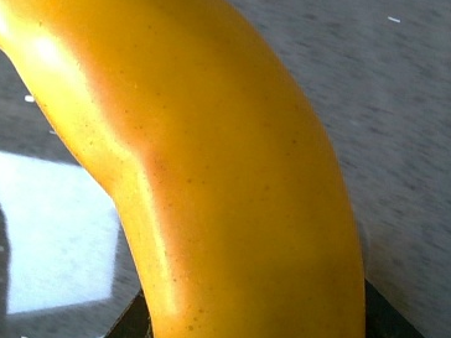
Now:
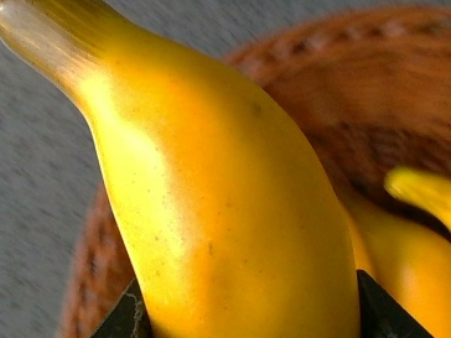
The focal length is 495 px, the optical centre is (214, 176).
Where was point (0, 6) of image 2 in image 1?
moved
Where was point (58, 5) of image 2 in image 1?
moved
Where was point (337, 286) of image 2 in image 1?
on the gripper
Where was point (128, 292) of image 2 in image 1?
on the gripper
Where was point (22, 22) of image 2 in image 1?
moved
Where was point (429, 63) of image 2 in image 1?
out of view
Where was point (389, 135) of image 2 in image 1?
out of view
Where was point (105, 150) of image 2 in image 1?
moved
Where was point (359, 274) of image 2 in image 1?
on the gripper
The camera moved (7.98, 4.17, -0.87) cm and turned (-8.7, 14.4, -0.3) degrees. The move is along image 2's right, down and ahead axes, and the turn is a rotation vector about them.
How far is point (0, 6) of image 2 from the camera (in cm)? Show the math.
Match in image 1: it moved, so can't triangulate
Depth by eye: about 9.3 cm
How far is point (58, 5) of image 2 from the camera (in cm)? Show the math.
Match in image 1: it moved, so can't triangulate
Depth by eye: about 9.1 cm
